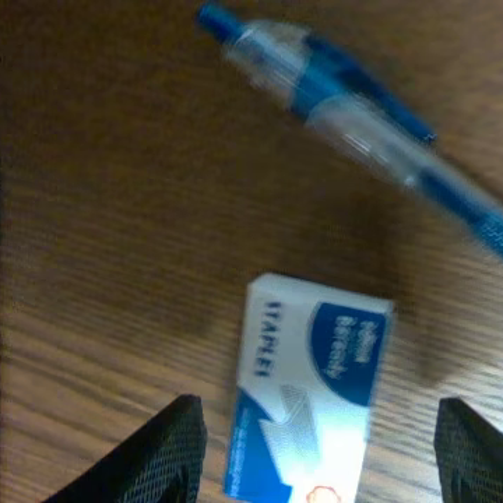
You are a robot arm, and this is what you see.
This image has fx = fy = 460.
Seen from the hand camera, aiming at the blue pen calls for a shift up.
Along where the gripper points, the separation between its tips and the blue pen is 1 inch.
